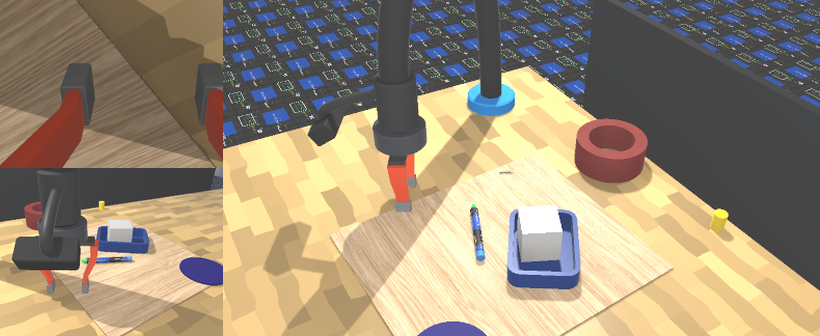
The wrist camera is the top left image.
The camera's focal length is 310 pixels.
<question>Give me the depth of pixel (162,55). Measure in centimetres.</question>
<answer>The camera is 15 centimetres from pixel (162,55).</answer>
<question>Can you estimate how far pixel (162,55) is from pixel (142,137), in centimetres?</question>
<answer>Somewhere around 6 centimetres.</answer>
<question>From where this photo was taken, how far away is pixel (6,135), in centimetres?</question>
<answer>Pixel (6,135) sits about 19 centimetres away.</answer>
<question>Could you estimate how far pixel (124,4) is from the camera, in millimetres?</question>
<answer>136 millimetres or so.</answer>
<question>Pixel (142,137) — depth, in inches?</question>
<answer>Around 7 inches.</answer>
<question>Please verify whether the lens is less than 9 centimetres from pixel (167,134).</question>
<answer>No</answer>
